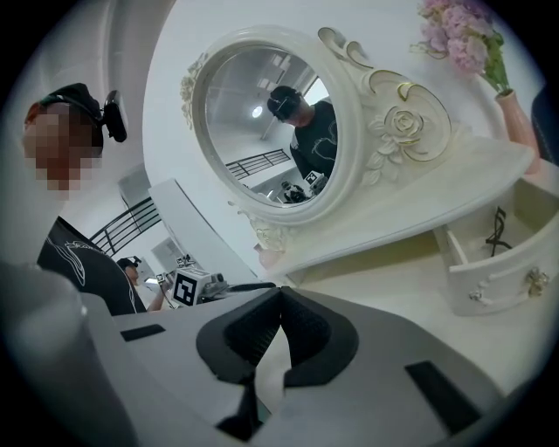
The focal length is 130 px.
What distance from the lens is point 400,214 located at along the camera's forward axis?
0.167m

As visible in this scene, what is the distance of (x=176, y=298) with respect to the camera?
7.50 inches

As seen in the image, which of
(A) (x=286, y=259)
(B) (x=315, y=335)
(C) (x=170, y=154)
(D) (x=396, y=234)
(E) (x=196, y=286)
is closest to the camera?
(B) (x=315, y=335)

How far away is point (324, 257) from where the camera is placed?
0.862 feet

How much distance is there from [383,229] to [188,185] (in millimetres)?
1113

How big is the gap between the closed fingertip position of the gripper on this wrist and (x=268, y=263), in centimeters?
41.9

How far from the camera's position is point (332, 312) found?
66mm

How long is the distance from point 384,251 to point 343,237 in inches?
4.11

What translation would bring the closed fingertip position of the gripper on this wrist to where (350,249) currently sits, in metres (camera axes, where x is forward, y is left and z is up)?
(0.107, -0.130, 0.007)

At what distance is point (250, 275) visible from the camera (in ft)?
3.268

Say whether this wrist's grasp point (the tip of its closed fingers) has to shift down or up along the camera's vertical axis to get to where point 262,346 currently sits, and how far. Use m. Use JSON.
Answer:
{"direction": "down", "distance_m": 0.037}

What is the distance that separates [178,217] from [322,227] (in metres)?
1.050

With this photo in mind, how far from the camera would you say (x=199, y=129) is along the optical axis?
1.396 ft

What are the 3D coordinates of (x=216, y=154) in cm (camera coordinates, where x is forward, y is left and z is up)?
(49.1, 27.2, 28.9)

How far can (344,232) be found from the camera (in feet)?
0.945

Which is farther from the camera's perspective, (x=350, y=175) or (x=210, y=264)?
(x=210, y=264)

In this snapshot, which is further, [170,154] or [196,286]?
[170,154]

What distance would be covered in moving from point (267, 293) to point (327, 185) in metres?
0.263

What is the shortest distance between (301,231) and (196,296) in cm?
32.8

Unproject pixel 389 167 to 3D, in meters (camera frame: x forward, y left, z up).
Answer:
(0.196, -0.202, 0.105)

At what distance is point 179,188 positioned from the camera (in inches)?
38.42

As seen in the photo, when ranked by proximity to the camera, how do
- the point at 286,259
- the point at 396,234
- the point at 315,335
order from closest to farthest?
the point at 315,335
the point at 396,234
the point at 286,259

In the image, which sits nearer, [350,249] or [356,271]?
[350,249]

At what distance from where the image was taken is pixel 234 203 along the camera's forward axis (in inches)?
20.85

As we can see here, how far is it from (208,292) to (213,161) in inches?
19.53

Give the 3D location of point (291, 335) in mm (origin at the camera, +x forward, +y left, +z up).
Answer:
(84, -8, -87)

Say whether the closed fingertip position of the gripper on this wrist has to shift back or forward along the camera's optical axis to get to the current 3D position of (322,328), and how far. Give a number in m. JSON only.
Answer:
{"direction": "back", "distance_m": 0.047}
